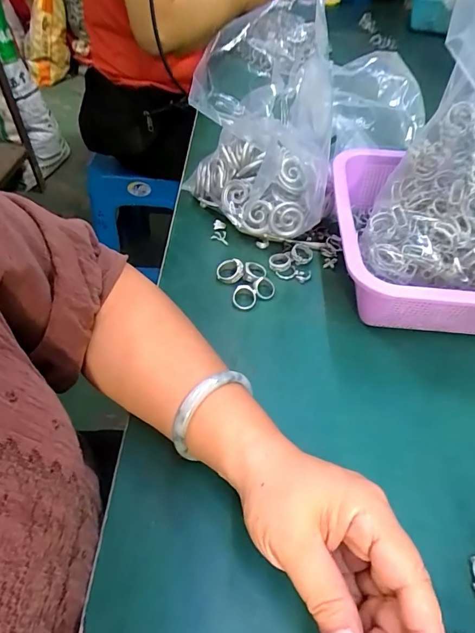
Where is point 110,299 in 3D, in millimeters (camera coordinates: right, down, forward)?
(-96, -12, 305)

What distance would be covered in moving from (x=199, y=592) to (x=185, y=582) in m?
0.011

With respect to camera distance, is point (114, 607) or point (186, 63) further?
point (186, 63)

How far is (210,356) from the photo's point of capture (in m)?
0.295

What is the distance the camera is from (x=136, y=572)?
0.260 meters

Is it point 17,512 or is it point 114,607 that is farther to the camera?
point 114,607

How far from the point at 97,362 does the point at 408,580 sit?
9.08 inches

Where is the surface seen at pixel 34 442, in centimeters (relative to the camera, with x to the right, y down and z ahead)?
(-10.3, 6.4, 20.5)

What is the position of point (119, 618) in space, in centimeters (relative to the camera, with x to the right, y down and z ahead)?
(-7.1, 18.1, 24.3)

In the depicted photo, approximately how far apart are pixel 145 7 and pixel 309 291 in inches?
19.21

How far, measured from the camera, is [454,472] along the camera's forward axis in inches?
12.15

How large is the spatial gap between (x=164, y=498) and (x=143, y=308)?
139 mm

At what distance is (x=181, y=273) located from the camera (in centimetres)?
42.9

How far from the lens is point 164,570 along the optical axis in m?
0.262

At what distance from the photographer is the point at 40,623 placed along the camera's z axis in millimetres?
186

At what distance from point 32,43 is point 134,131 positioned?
6.171 ft

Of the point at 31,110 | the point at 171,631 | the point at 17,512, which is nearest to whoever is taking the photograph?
the point at 17,512

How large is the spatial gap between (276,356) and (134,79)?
2.258 ft

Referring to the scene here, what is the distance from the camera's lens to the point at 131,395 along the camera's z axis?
29.1 cm

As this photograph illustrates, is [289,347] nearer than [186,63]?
Yes

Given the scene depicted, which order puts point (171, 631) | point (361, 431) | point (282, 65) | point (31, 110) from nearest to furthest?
point (171, 631) → point (361, 431) → point (282, 65) → point (31, 110)

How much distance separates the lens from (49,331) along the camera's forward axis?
0.261m

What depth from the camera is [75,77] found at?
224.4cm
